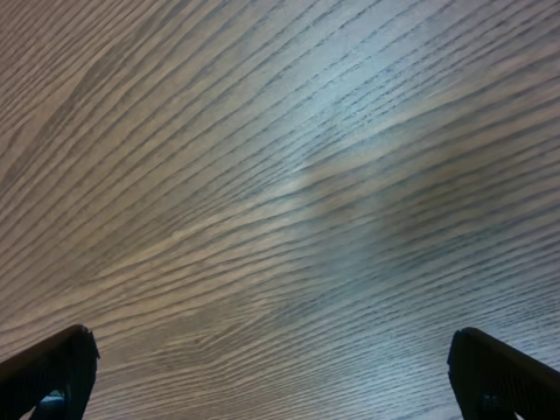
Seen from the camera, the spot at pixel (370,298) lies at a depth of 22.3 cm.
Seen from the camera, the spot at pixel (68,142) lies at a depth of 25.7 cm.
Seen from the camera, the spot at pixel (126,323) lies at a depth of 28.2 cm.
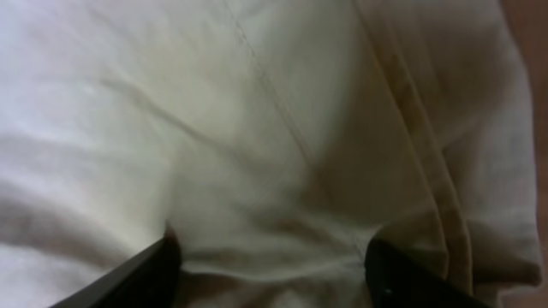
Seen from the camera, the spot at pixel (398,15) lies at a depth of 7.0 cm.
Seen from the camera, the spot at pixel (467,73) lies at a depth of 7.0 cm.
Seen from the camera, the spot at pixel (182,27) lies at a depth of 8.1 cm.
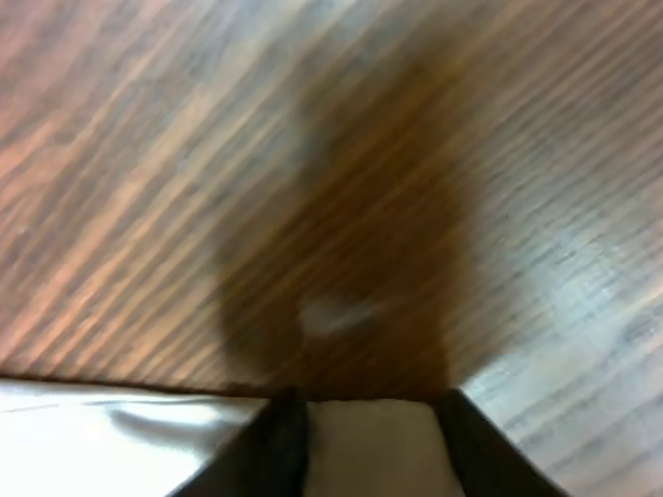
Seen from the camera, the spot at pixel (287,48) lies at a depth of 7.6 cm.
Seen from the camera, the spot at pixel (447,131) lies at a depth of 7.8 cm.
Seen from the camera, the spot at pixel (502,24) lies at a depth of 7.1 cm.
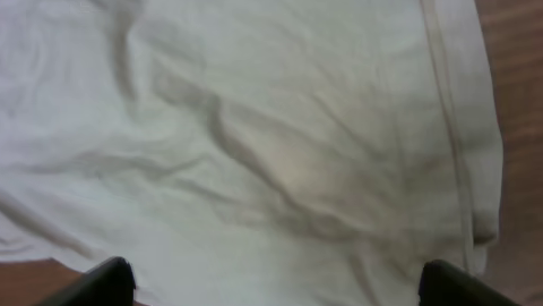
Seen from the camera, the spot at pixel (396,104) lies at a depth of 22.7 cm.
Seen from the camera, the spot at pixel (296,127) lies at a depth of 25.1 cm.
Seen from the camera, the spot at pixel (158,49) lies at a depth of 27.4 cm.
